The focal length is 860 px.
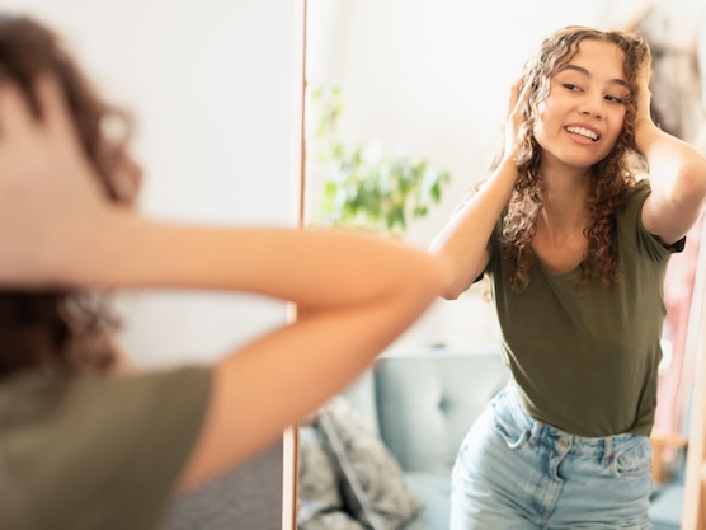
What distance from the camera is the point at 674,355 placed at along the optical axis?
1342 mm

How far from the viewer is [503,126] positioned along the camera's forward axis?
136cm

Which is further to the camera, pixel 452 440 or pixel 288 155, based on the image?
pixel 288 155

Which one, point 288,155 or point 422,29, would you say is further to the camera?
point 288,155

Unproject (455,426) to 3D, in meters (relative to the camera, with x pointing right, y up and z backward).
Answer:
(0.17, -0.27, -1.42)

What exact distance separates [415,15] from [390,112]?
0.53 ft

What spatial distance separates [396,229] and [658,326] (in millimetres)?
468

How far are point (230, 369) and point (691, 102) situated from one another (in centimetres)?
98

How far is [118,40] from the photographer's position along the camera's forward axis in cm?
288

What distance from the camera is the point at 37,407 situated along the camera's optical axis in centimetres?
54

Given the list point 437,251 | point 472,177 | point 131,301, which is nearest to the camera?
point 437,251

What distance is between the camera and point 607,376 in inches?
46.9

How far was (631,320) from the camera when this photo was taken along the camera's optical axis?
1193 mm

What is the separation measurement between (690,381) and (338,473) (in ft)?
2.09

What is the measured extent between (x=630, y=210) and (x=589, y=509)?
41 centimetres

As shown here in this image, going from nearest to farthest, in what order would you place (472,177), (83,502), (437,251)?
(83,502) < (437,251) < (472,177)

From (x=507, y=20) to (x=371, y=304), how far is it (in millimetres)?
867

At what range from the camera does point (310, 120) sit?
4.94ft

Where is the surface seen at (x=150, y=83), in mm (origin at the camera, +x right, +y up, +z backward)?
(-691, 620, -2943)

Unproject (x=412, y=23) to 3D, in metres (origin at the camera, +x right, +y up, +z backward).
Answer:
(0.10, 0.40, -1.42)

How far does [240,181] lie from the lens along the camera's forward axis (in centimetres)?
310

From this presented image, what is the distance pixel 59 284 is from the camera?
0.54 metres

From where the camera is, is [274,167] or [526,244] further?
[274,167]
